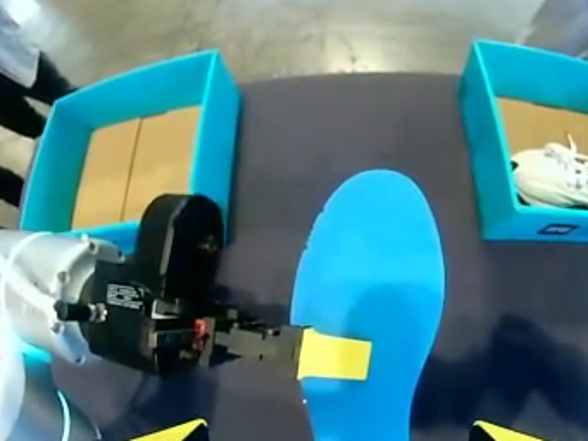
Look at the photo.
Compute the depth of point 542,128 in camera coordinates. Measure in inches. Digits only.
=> 21.8
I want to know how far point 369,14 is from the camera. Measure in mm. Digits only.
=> 1763
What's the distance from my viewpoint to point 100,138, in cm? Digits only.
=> 71.4
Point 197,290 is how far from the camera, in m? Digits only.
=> 0.217
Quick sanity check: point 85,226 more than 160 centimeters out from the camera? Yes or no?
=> No
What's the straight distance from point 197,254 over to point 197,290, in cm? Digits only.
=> 2.2
